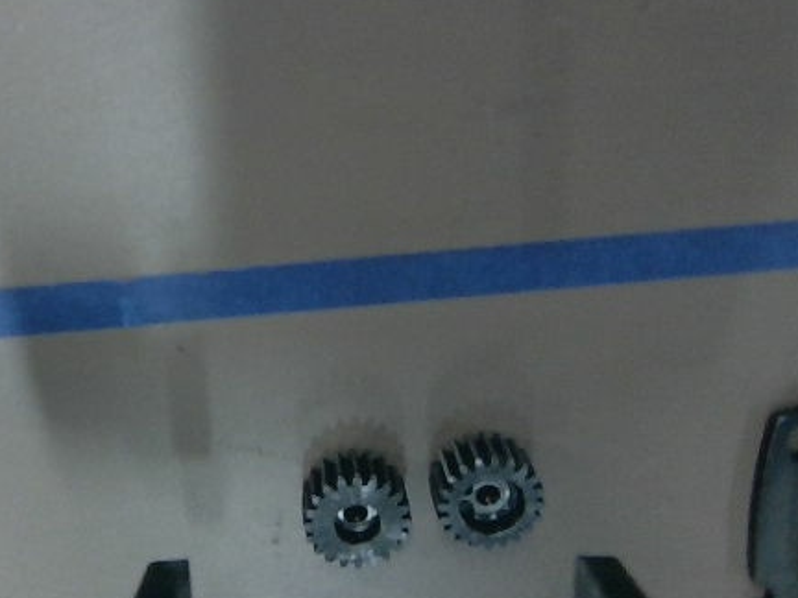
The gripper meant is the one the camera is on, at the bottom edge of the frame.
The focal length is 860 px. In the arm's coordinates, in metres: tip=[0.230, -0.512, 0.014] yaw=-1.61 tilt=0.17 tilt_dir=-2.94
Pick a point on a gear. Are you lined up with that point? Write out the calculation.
Gear: at (355, 499)
Where the gripper would land: (372, 552)
Error right in the picture ≈ -0.004 m
Error up in the picture ≈ 0.013 m
Picture right, in the arm's axes = (cos(yaw), sin(yaw)) = (cos(-1.61), sin(-1.61)) = (-0.039, -0.999)
Picture up, in the arm's axes = (-sin(yaw), cos(yaw)) = (0.999, -0.039)
Move = error right * picture right + error up * picture up = -0.004 * (-0.039, -0.999) + 0.013 * (0.999, -0.039) = (0.013, 0.003) m
Goal = tip + move = (0.230, -0.512) + (0.013, 0.003) = (0.243, -0.509) m
Distance to move = sqrt(0.013^2 + 0.003^2) = 0.013 m
Lined up (within 0.02 m)? 0.013 < 0.02, so yes
